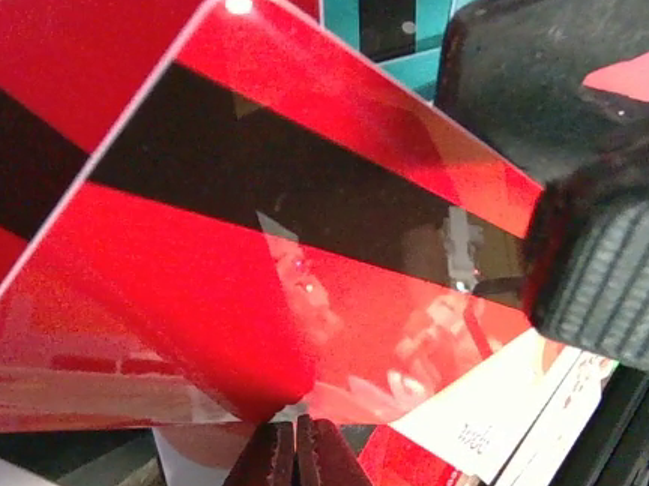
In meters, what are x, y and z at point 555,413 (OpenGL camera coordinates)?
(0.073, -0.054, -0.190)

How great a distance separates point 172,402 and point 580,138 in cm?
5.9

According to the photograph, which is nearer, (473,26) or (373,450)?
(473,26)

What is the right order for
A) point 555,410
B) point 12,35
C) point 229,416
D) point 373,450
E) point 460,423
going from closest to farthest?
point 12,35, point 229,416, point 373,450, point 460,423, point 555,410

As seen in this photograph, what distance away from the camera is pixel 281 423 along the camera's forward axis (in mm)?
88

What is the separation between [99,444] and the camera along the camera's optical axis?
0.072 meters

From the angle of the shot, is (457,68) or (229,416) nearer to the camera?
(457,68)

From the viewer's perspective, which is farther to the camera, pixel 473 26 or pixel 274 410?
pixel 274 410

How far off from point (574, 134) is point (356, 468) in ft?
0.156

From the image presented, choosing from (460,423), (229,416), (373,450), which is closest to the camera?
(229,416)

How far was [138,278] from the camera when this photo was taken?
6.1 cm

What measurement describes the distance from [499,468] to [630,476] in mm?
141

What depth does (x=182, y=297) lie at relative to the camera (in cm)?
6.6

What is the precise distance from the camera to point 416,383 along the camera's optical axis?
0.109 metres

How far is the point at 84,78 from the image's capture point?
0.187 feet

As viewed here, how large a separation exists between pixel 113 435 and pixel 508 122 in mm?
60

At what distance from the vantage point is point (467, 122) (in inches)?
2.52

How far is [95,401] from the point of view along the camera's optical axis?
0.067m

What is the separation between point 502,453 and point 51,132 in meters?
0.152

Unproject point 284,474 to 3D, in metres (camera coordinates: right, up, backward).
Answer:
(-0.005, -0.028, -0.072)

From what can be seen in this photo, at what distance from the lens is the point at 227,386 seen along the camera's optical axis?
0.080 m

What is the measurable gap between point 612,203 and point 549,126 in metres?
0.030

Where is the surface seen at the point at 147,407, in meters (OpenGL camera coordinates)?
(-0.022, -0.021, -0.073)
